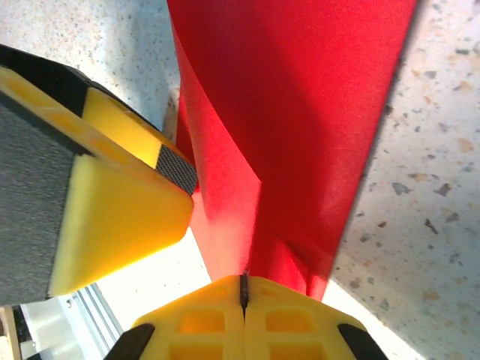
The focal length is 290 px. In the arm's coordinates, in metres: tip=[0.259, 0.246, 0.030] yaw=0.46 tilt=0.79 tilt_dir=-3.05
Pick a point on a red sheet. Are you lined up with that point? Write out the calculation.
Red sheet: at (286, 79)
Where the gripper would land, going straight down: (285, 267)
Offset right in the image ≈ -0.001 m
Offset up in the image ≈ 0.066 m
Image right, in the arm's axes = (cos(yaw), sin(yaw)) = (cos(0.46), sin(0.46)) = (0.896, 0.444)
Image up, in the arm's axes = (-sin(yaw), cos(yaw)) = (-0.444, 0.896)
Move = offset right · image right + offset up · image up = -0.001 · (0.896, 0.444) + 0.066 · (-0.444, 0.896) = (-0.030, 0.059) m
Target = tip + move = (0.259, 0.246) + (-0.030, 0.059) = (0.229, 0.305) m
Distance to move = √((-0.030)² + 0.059²) = 0.066 m
Lined up (within 0.02 m)? 0.066 ≥ 0.02, so no
